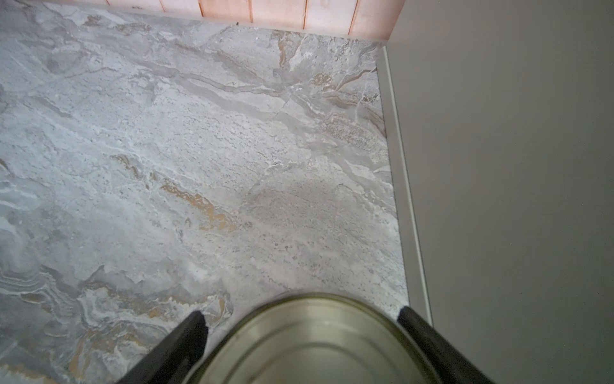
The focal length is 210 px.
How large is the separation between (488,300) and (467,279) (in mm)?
14

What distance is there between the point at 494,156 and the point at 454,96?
1.97 inches

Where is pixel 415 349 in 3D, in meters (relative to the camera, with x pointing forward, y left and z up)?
(0.060, -0.032, -0.040)

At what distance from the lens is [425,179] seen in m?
0.160

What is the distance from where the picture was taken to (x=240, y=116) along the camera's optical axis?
21.4 centimetres

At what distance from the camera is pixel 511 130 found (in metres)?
0.101

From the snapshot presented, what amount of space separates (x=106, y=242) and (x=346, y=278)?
185mm

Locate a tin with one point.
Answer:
(316, 346)

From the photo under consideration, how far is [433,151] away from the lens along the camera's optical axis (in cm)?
15.3

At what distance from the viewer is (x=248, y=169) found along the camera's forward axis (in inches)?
7.67

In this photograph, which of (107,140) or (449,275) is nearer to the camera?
(449,275)

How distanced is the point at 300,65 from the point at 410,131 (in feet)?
0.469

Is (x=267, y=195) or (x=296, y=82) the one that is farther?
(x=296, y=82)

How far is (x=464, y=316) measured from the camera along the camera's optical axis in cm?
12.0

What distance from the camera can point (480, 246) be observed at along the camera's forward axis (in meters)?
0.113

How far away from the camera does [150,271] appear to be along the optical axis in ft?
0.521

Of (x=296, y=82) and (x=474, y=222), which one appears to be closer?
(x=474, y=222)

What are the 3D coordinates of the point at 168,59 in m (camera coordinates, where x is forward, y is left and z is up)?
(0.232, 0.142, 0.140)
